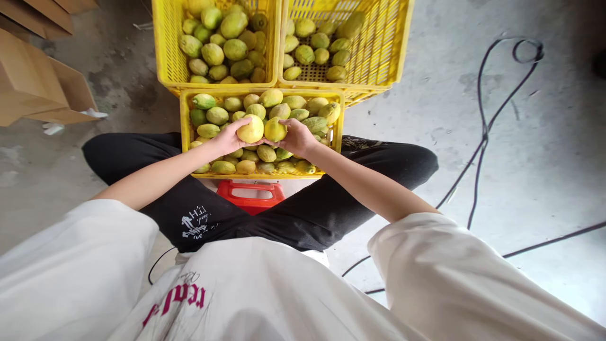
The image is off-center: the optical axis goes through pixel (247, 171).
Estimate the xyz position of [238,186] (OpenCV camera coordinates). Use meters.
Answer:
(-0.040, 0.085, 0.624)

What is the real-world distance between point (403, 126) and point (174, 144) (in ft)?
3.336

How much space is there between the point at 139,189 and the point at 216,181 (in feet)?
1.738

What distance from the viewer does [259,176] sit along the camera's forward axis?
1.535 ft

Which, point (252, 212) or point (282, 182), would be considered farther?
point (282, 182)

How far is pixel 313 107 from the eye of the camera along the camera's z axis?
1.432ft

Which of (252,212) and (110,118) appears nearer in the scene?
(252,212)

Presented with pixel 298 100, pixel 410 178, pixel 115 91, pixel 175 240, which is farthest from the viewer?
pixel 115 91

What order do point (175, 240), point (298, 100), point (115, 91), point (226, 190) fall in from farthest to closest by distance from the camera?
point (115, 91) > point (226, 190) > point (298, 100) > point (175, 240)

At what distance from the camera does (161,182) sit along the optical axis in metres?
0.237

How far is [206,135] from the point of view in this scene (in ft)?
1.487

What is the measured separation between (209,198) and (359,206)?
31.2cm

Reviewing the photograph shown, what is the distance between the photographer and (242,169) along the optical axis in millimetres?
478

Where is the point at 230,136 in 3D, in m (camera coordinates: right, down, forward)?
(-0.036, -0.093, 0.299)

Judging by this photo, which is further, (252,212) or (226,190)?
(226,190)

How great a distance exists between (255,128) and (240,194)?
1.677ft

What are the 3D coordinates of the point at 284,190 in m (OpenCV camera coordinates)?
(0.178, 0.122, 0.709)

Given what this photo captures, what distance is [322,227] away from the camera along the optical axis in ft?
0.999

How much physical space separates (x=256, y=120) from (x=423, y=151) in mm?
303

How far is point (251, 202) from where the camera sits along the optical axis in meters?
0.494

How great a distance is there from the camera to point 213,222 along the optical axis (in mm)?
342

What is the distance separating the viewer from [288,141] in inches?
13.59

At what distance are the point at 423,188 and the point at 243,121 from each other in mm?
1078
